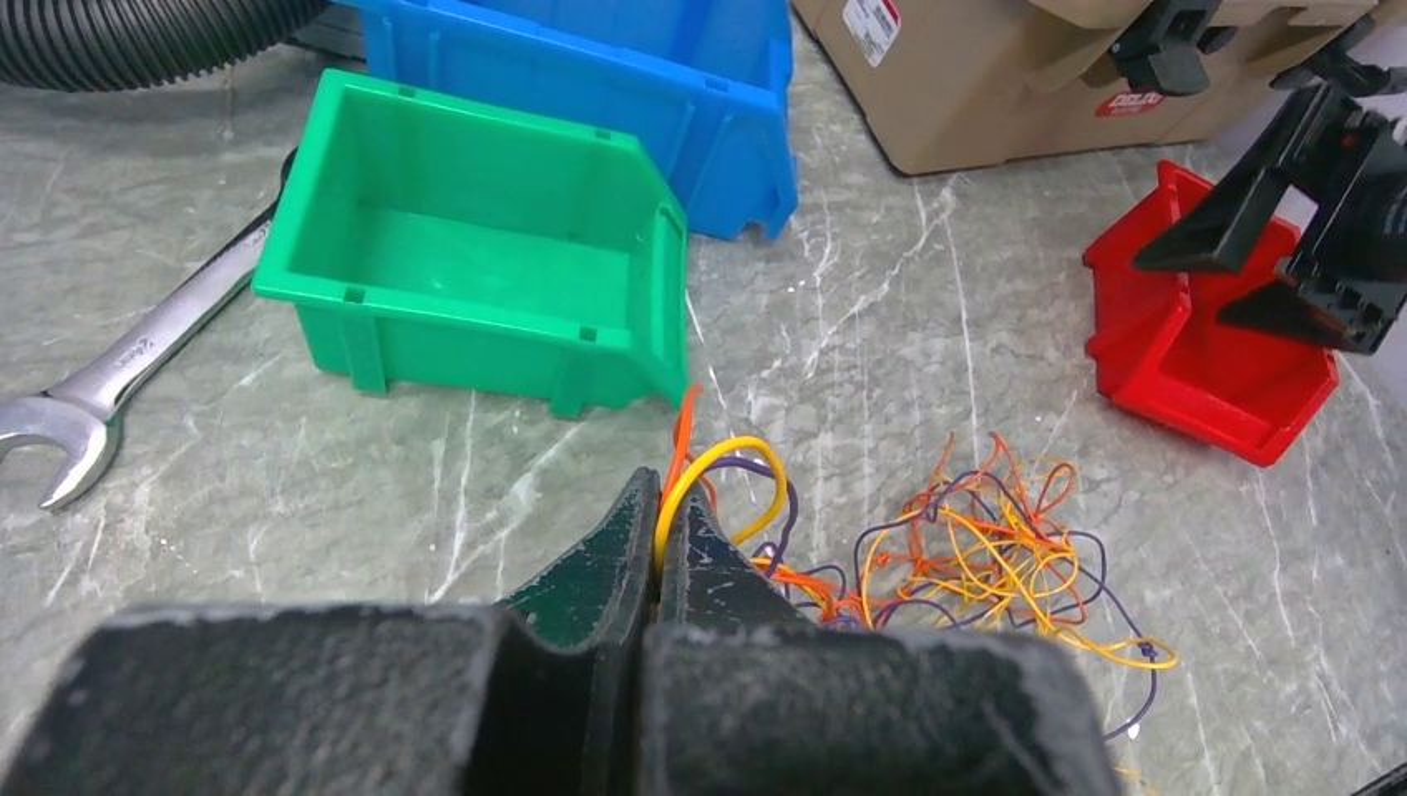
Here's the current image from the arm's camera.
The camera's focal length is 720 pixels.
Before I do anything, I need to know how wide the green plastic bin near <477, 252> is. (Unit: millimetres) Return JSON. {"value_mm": 130}
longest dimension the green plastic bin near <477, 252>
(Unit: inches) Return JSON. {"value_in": 7.2}
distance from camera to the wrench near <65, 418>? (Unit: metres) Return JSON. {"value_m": 0.286}
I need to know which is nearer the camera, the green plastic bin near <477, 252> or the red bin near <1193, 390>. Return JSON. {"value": "green plastic bin"}
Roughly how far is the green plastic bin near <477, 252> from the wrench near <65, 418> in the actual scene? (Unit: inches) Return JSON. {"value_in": 7.4}
